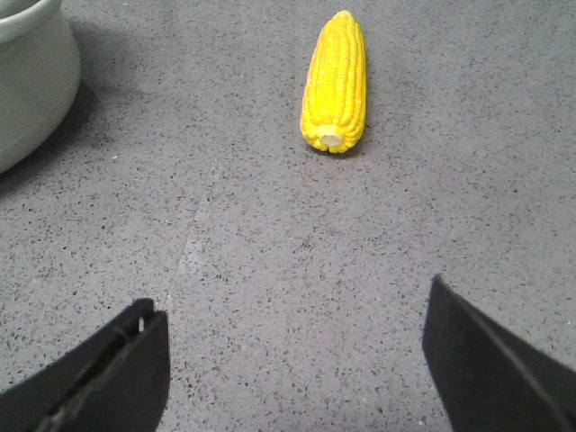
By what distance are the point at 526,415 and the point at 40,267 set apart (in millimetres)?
307

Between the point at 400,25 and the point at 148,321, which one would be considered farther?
the point at 400,25

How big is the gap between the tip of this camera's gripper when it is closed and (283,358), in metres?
0.16

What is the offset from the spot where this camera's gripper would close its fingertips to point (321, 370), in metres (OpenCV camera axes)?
(0.018, 0.065, 0.144)

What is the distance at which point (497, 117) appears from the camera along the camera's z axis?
39.5 centimetres

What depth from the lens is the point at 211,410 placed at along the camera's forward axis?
24.7 cm

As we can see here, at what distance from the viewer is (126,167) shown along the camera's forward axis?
35.5cm

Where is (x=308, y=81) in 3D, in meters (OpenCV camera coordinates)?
(0.020, -0.105, 0.375)

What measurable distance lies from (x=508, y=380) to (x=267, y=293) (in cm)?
22.1

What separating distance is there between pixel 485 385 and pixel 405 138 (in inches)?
12.39

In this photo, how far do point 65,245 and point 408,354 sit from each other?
9.41 inches

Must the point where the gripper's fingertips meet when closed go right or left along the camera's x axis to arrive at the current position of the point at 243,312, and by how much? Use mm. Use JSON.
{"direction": "left", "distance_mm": 29}

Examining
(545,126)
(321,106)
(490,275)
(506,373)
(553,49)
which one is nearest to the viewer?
(506,373)

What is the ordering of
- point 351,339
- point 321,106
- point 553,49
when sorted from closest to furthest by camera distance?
point 351,339, point 321,106, point 553,49

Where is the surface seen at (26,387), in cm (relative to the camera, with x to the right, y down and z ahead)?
(-4.3, 3.1, 7.5)

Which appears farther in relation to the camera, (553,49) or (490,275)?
(553,49)

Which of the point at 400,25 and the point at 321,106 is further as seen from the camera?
the point at 400,25

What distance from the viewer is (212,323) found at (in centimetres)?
27.8

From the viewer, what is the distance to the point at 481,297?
0.29 metres

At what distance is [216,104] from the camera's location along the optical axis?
1.320 ft

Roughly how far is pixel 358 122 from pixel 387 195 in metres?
0.06

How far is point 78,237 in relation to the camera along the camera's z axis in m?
0.32

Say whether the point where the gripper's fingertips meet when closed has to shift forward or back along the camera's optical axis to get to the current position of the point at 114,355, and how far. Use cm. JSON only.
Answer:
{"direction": "back", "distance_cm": 2.9}

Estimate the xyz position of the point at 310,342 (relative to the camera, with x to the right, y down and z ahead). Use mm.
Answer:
(15, 83, 271)

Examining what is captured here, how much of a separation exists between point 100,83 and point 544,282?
0.40 metres

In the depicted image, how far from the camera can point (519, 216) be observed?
0.33 metres

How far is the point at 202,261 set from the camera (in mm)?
304
